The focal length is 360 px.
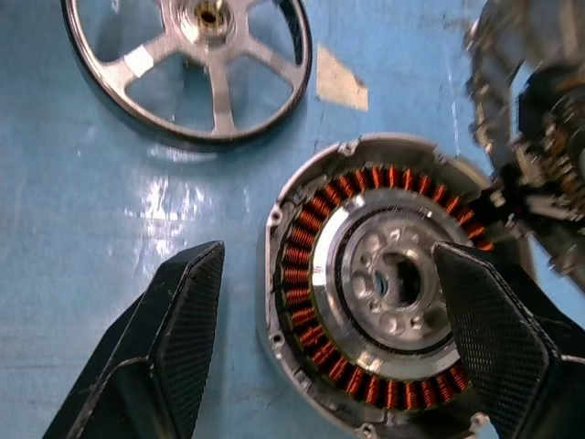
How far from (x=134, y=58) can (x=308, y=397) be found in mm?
115

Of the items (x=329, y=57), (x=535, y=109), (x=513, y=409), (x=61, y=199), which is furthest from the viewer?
(x=329, y=57)

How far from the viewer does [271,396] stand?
0.118m

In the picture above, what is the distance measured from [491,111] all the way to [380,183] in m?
0.041

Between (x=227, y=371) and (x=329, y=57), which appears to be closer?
(x=227, y=371)

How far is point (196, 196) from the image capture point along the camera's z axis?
0.130 metres

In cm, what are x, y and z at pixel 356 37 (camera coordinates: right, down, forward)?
(3.3, -8.8, 17.2)

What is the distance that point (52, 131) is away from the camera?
12.2cm

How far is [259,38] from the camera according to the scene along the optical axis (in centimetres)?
15.5

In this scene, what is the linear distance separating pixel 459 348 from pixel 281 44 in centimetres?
13.8

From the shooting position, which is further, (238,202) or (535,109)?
(238,202)

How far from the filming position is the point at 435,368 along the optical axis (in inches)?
4.05

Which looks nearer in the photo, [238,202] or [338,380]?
[338,380]

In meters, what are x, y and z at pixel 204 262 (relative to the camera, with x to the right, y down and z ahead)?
(-0.020, 0.010, 0.088)

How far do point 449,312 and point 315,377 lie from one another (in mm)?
41

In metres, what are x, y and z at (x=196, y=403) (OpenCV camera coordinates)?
(-0.019, 0.039, 0.076)

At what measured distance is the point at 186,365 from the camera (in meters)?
0.071

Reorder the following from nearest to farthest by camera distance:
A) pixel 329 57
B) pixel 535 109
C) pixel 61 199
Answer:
pixel 535 109 < pixel 61 199 < pixel 329 57

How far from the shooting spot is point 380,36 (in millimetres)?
177

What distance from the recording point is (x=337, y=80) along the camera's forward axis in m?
0.162

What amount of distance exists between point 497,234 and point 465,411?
0.056 m

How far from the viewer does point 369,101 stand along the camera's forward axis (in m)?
0.164

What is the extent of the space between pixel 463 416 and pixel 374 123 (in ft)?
0.382
